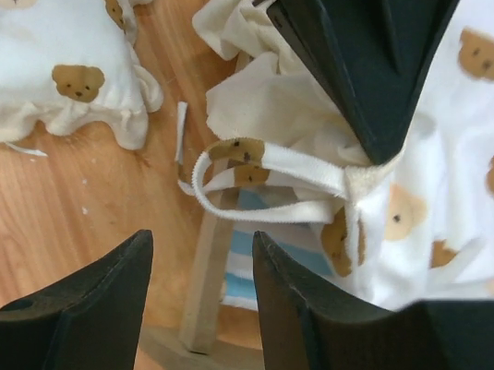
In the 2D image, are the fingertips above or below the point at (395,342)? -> Above
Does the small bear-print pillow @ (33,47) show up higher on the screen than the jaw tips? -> Yes
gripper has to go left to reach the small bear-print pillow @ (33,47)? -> Yes
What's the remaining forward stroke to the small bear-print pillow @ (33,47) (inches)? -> 6.9 in
